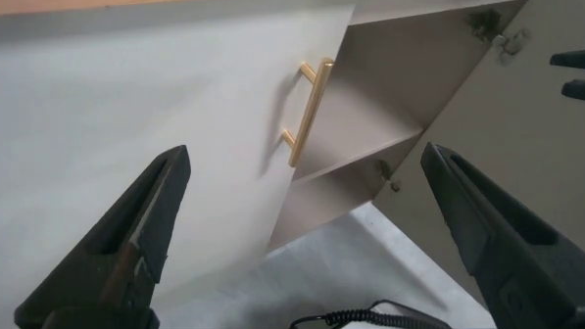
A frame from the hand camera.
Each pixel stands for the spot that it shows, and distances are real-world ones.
Query: How much is the distance from the spot at (172, 265) to the spot at (328, 304)? Round it. Tell me briefly.
Result: 44 cm
Query: Which has the lower depth value, the spot at (172, 265) or the spot at (254, 38)? Answer in a sentence.
Result: The spot at (254, 38) is in front.
Query: What's the straight distance from the spot at (184, 265) over to the spot at (52, 25)? Round it. Tell me briefly.
Result: Best guess: 44 cm.
Query: In this picture, how far from the camera is the spot at (372, 143)? Round it. Tell me briefly.
Result: 62 cm.
Query: What distance is there between the spot at (22, 73) and the spot at (372, 143)? Round it. Tell me briefly.
Result: 54 cm
Query: What is the distance between the camera and the spot at (52, 25)? Round it. Tell me briefly.
Result: 17 cm.
